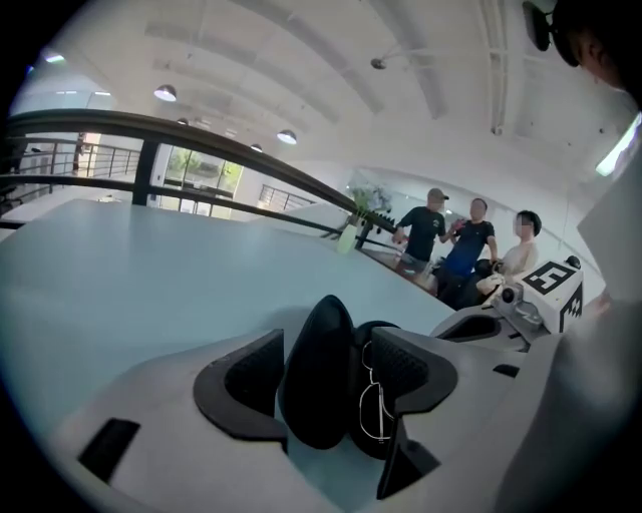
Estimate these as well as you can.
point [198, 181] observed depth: 4.023 m
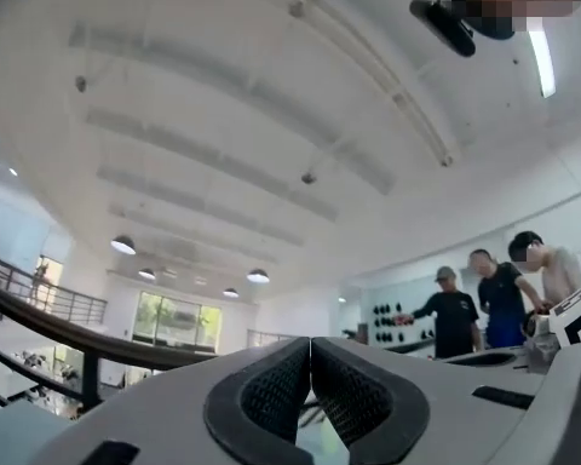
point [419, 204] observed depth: 2.643 m
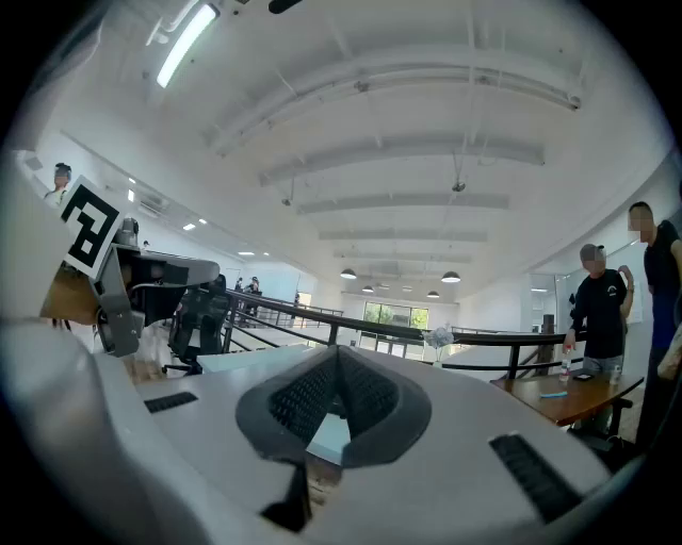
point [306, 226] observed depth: 5.043 m
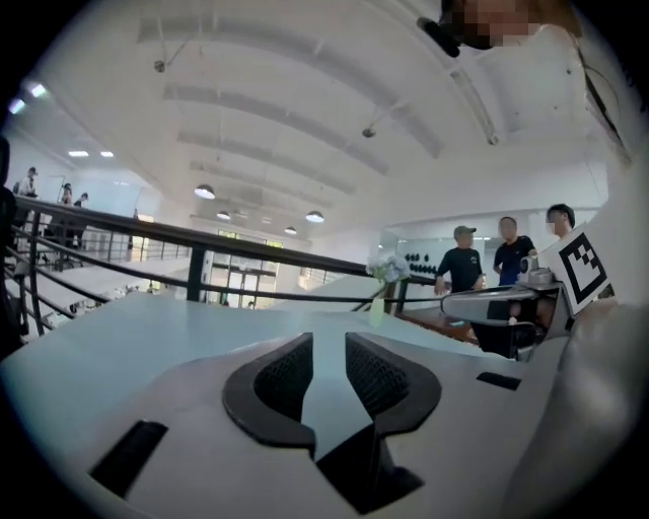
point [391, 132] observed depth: 2.279 m
